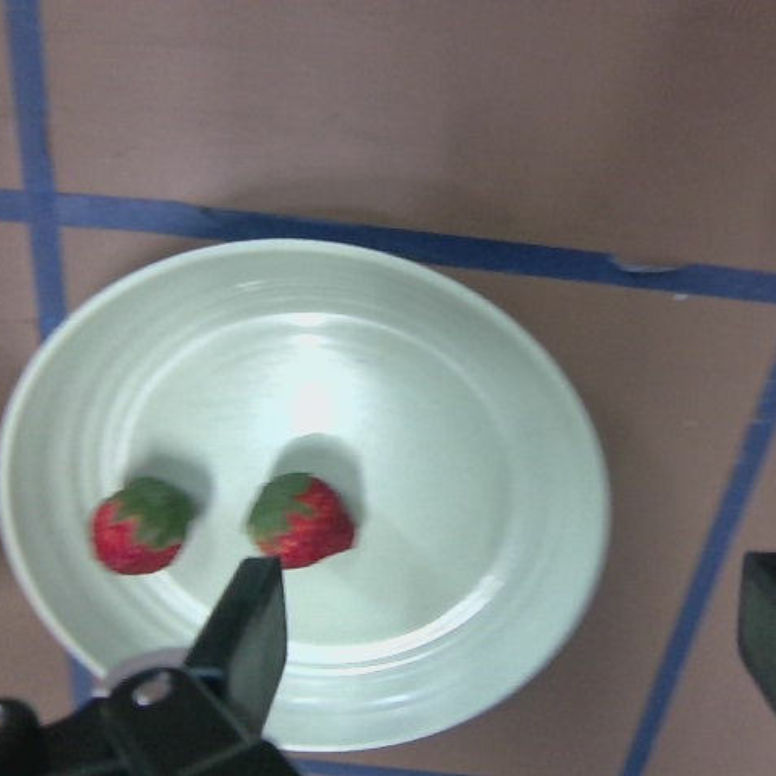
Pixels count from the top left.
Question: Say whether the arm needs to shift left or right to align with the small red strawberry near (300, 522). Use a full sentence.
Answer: To line up with the small red strawberry near (300, 522), the gripper must shift left.

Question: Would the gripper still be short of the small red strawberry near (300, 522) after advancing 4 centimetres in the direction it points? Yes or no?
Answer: yes

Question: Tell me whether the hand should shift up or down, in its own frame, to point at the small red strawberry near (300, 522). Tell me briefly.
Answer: You'd move down.

